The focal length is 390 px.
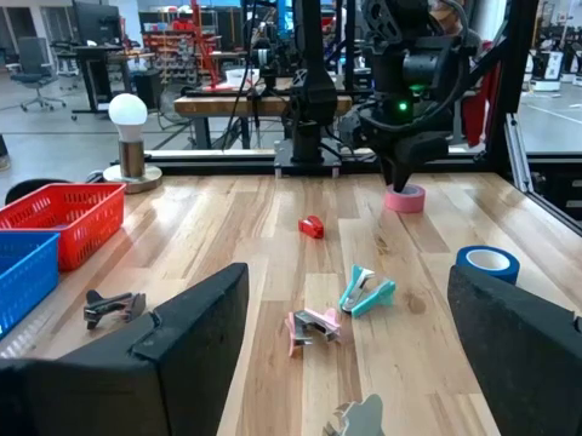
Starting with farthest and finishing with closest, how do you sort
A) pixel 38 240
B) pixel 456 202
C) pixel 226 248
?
pixel 456 202 > pixel 226 248 > pixel 38 240

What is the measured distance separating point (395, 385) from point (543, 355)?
250 mm

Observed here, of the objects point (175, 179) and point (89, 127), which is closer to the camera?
point (175, 179)

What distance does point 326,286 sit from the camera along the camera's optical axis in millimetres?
415

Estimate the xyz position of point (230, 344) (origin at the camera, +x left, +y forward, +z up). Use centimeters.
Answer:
(1.4, 9.1, -2.9)

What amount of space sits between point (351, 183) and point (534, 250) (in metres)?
0.319

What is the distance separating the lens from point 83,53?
13.117 ft

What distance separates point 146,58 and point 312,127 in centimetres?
360.4

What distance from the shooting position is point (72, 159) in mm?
3525

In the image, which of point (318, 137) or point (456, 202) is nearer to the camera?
point (456, 202)

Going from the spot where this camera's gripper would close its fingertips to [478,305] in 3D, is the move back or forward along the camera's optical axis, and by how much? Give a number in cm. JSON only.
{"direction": "back", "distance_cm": 2.0}

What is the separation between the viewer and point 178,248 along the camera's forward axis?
504mm

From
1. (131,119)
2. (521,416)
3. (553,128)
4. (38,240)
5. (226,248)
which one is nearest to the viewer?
(521,416)

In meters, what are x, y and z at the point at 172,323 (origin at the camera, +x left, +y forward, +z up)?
(0.021, 0.071, -0.019)

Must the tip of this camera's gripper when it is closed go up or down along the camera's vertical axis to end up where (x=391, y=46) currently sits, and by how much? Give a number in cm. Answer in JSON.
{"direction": "up", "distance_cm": 24.1}

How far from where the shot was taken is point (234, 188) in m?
0.696

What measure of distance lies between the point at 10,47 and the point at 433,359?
571.3 cm

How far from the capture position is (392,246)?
0.485 metres

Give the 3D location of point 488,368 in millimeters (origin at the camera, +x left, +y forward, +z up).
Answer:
(-44, 85, -34)

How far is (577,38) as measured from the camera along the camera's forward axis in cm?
380.1

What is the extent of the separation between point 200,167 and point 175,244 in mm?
287

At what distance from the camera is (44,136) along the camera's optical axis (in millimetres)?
4222

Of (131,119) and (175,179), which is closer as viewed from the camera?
(131,119)

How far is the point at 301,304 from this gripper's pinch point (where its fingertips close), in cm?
28.8

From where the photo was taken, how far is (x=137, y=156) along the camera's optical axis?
694mm

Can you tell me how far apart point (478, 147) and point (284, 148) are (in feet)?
1.305

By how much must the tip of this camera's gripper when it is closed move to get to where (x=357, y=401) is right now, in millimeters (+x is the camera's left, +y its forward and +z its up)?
(-31, 173, -114)
